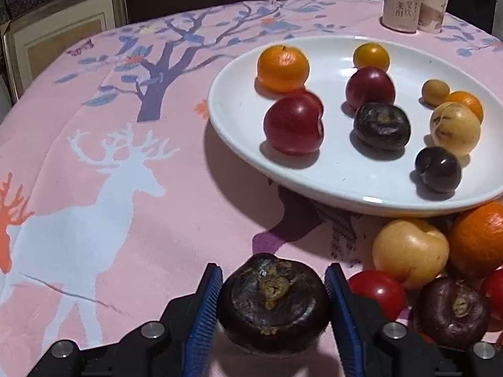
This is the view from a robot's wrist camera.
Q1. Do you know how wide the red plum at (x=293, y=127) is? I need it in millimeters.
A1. 37 millimeters, roughly.

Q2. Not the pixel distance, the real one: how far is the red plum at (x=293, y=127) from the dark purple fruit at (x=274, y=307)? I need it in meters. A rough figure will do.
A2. Close to 0.12 meters.

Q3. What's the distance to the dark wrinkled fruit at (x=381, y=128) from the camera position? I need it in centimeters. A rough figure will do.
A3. Around 20 centimeters.

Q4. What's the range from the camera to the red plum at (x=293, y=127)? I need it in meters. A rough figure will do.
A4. 0.18 meters from the camera.

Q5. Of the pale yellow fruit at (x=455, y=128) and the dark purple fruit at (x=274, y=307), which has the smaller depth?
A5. Looks like the dark purple fruit.

